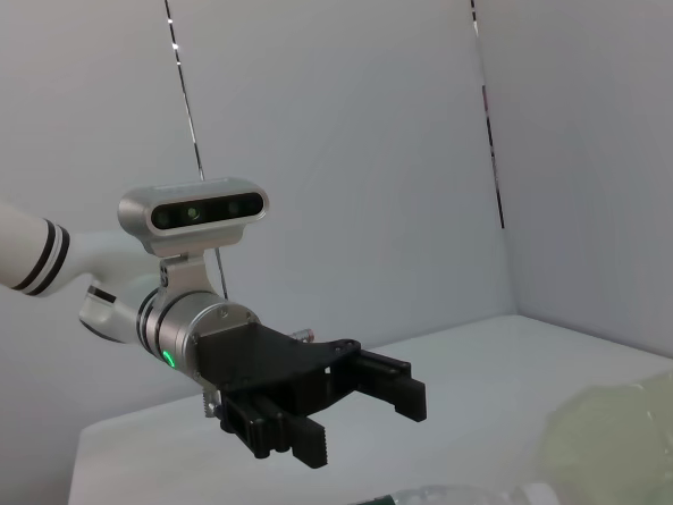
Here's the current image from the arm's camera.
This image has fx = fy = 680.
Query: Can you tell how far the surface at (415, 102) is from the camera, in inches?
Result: 36.8 in.
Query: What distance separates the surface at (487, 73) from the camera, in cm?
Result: 94.3 cm.
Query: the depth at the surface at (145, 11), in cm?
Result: 83.6 cm.
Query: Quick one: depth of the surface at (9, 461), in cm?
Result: 85.6 cm.
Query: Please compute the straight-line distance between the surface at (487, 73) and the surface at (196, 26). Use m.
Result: 0.391 m.
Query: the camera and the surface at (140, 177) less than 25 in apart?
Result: Nope.
